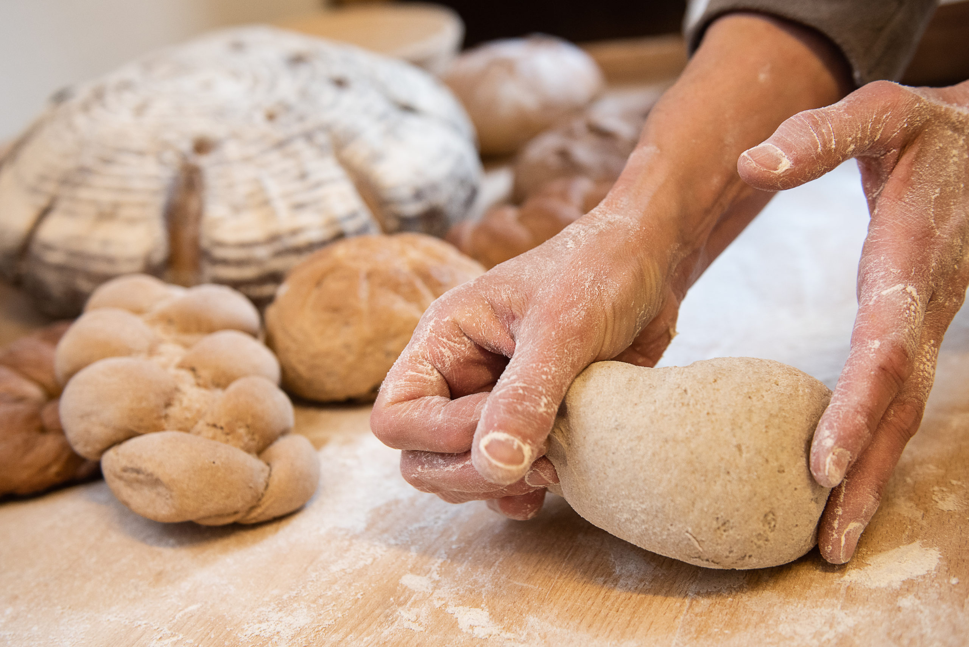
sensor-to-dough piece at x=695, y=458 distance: 41.3 centimetres
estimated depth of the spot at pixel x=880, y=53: 55.2 centimetres
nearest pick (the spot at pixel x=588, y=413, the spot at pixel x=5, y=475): the spot at pixel x=588, y=413
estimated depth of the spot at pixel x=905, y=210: 45.8 centimetres
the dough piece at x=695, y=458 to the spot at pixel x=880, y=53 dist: 27.6 centimetres
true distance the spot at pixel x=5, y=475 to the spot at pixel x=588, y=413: 33.5 centimetres
